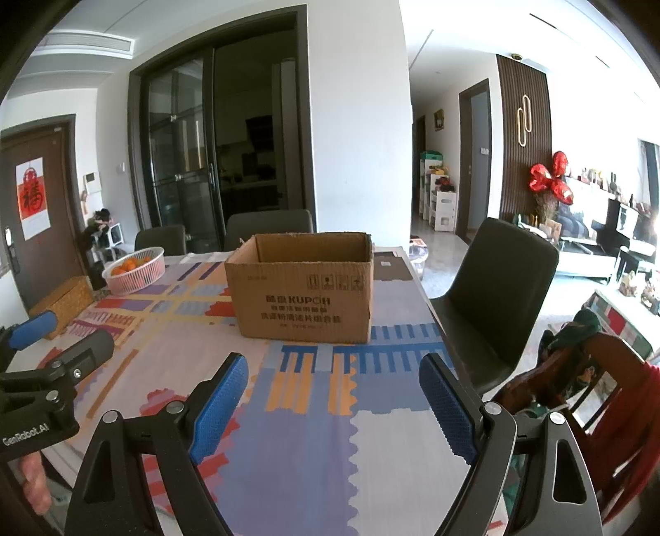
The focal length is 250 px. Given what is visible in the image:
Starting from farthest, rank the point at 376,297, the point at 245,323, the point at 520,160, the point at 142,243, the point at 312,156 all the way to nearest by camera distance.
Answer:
the point at 520,160 → the point at 312,156 → the point at 142,243 → the point at 376,297 → the point at 245,323

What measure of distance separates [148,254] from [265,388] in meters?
0.79

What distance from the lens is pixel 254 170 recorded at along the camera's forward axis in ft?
5.61

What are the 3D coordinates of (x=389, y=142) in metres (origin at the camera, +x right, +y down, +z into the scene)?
(0.325, -0.833, 1.302)

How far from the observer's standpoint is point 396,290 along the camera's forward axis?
22.85 inches

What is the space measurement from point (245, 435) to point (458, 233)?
3780 mm

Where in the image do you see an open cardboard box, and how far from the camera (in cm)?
(303, 289), 37.5 cm

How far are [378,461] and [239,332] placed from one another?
338mm

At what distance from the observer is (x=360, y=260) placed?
0.49m

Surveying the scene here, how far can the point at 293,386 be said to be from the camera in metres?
0.34

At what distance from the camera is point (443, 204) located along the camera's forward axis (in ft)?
10.86

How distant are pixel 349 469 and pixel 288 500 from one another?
77 mm

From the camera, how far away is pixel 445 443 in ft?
0.79

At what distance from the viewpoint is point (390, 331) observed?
1.464ft

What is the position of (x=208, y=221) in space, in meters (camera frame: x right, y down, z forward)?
(-0.961, -0.480, 1.750)

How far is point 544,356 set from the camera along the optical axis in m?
0.40

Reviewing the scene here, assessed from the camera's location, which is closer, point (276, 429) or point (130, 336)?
point (276, 429)

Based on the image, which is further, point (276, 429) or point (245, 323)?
point (245, 323)
